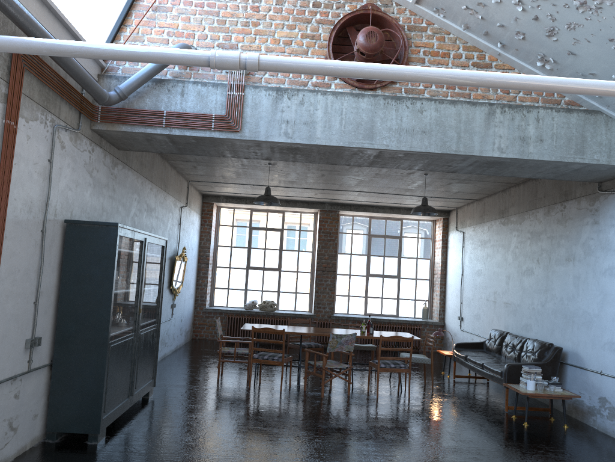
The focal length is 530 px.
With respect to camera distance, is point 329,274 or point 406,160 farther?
point 329,274

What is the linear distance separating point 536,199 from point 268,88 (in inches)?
224

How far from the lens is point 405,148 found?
6408 millimetres

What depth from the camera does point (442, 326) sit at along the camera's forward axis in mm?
14594

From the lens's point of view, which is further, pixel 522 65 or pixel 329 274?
pixel 329 274

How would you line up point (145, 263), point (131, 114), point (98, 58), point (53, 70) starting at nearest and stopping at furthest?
point (98, 58) < point (53, 70) < point (131, 114) < point (145, 263)

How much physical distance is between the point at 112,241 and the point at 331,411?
150 inches

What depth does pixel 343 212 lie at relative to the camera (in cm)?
1491

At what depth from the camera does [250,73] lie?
6.52 metres

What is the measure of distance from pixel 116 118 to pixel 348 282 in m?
10.1

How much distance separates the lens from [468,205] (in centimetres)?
1325

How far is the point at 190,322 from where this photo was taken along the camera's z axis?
1382cm

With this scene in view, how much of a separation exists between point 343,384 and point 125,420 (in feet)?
13.6

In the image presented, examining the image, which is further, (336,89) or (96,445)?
(336,89)

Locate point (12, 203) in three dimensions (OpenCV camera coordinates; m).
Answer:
(-2.57, -0.24, 4.64)

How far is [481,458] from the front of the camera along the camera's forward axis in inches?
228

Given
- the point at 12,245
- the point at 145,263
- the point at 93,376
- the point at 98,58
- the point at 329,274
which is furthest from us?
the point at 329,274

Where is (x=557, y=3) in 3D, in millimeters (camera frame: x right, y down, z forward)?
(2483, -2256, 5300)

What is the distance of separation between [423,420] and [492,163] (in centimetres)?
354

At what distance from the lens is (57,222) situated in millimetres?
5570

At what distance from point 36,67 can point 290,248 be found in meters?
10.9

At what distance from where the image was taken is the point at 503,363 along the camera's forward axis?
903cm

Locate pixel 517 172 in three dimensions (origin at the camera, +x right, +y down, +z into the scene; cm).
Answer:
(285, -79, 723)
